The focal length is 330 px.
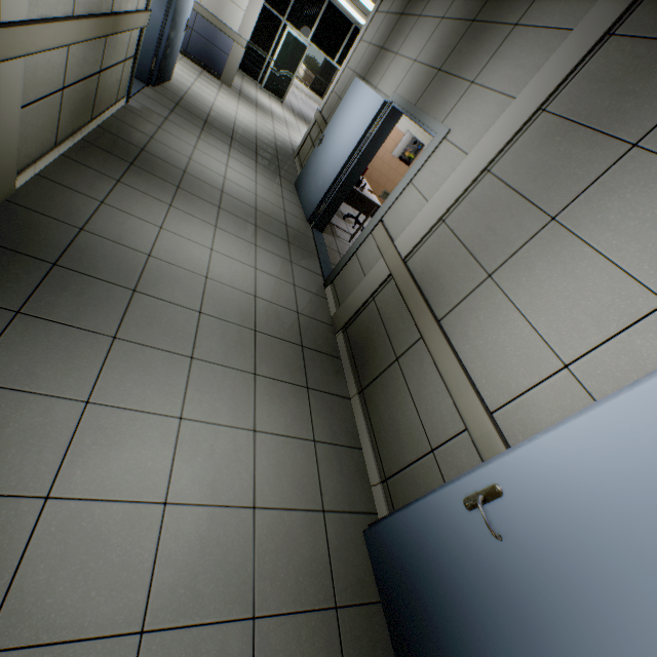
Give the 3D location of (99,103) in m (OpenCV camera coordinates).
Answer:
(-2.54, -2.50, 3.64)

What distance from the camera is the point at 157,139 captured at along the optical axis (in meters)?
4.45

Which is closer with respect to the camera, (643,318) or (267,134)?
(643,318)

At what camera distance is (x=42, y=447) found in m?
1.58

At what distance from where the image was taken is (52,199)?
105 inches

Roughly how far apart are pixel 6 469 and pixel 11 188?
6.97 ft

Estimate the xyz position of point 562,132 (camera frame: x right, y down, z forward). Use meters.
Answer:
(1.55, -1.30, 2.18)

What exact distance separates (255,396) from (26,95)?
2587 millimetres

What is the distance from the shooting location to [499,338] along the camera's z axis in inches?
82.4

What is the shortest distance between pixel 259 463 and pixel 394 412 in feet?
3.67

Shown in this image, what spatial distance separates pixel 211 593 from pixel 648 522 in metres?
1.85

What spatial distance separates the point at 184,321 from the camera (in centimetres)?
260

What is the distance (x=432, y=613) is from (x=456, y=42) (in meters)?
5.07

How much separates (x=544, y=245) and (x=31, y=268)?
330cm

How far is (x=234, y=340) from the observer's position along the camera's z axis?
2.78 m

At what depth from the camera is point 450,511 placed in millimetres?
1779

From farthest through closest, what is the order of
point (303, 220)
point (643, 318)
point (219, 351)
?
point (303, 220) → point (219, 351) → point (643, 318)

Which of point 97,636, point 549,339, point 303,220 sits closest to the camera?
point 97,636

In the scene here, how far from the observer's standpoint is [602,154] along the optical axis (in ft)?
6.30

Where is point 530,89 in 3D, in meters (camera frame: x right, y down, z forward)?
(1.52, -1.80, 2.48)

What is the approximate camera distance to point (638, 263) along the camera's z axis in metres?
1.61

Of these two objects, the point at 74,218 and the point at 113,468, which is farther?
the point at 74,218

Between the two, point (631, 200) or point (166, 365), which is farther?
point (166, 365)
